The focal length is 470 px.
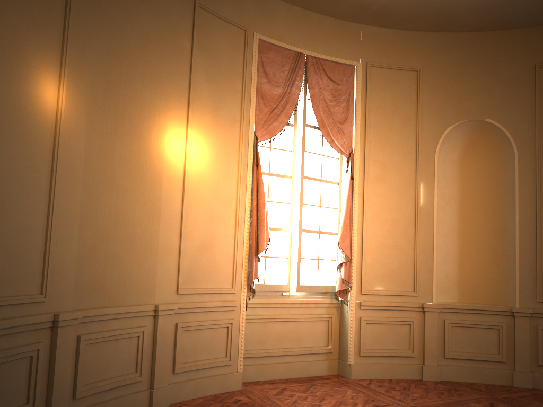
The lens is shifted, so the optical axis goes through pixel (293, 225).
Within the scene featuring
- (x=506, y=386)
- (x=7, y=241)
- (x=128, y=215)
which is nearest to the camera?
(x=7, y=241)

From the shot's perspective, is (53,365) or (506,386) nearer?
(53,365)

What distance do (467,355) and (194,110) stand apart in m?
4.10

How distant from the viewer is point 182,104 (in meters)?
4.38

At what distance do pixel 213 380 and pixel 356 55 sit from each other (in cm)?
406

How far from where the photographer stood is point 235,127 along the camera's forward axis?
4.87 metres

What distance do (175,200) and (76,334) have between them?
145 cm

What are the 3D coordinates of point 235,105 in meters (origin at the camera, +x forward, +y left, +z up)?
(4.88, 0.60, 1.25)

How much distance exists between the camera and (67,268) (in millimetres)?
3272

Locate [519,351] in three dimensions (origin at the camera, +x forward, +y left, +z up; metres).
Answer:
(5.36, -2.58, -1.44)

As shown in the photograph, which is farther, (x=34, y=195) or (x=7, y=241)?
(x=34, y=195)

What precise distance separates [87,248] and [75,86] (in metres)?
1.16

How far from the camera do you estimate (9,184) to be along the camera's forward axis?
277 cm

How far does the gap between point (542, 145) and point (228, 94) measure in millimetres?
3682

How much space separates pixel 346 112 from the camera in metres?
5.62

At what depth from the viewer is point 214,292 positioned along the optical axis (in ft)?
15.1

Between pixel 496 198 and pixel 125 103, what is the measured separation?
451 cm

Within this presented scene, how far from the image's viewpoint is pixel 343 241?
5.41 metres

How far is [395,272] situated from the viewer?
18.4ft

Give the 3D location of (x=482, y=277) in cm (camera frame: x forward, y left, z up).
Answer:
(596, -240, -66)

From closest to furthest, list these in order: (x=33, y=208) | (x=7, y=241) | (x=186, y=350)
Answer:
(x=7, y=241), (x=33, y=208), (x=186, y=350)

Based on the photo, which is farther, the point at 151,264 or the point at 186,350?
the point at 186,350

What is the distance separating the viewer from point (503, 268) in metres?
5.77
